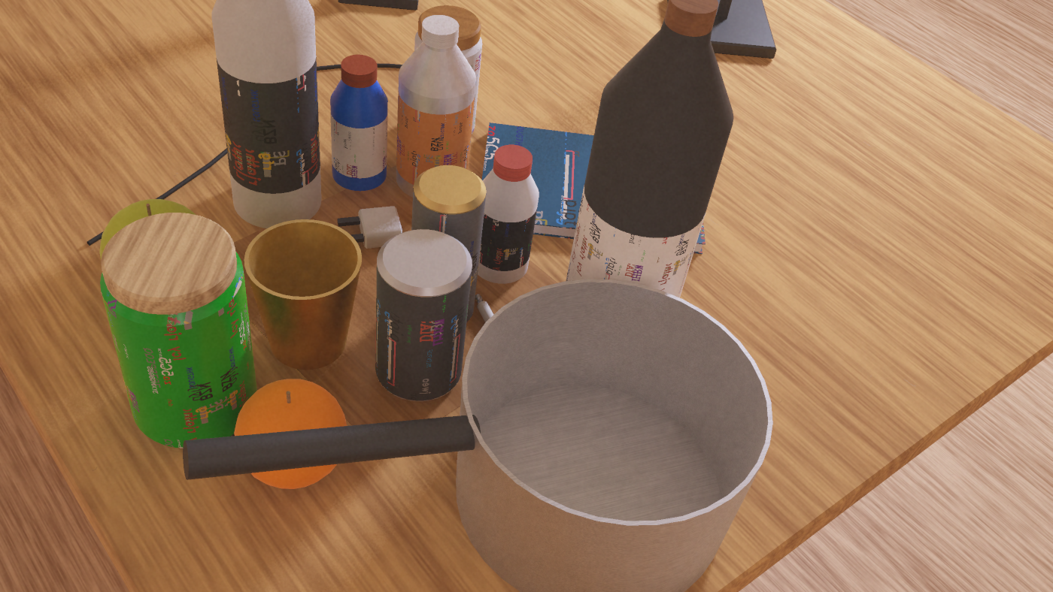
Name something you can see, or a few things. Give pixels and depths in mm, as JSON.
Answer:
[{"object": "bottle", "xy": [654, 157], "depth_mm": 678}, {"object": "jar", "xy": [179, 325], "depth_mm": 657}]

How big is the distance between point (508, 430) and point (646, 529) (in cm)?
19.3

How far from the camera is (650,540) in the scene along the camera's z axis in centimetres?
62.8

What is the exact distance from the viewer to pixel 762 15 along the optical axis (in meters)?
1.226

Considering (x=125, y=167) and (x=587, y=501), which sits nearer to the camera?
(x=587, y=501)

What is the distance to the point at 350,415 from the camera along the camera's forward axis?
0.787 m

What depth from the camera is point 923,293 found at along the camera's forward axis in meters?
0.949

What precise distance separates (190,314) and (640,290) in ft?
0.993

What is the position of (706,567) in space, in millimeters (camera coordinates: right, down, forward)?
(122, 185, 724)

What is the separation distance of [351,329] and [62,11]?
53.7cm

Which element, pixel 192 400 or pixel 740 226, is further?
pixel 740 226

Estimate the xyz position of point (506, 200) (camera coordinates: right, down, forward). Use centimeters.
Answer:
(-1.6, -7.5, 83.7)

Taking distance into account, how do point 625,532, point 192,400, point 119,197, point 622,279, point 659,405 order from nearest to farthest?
point 625,532 < point 192,400 < point 622,279 < point 659,405 < point 119,197

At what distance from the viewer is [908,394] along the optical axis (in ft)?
2.828

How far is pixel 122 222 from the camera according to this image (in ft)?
2.619

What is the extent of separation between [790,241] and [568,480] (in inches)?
13.85

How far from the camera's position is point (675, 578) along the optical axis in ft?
2.242

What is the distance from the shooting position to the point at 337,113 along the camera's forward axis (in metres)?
0.907
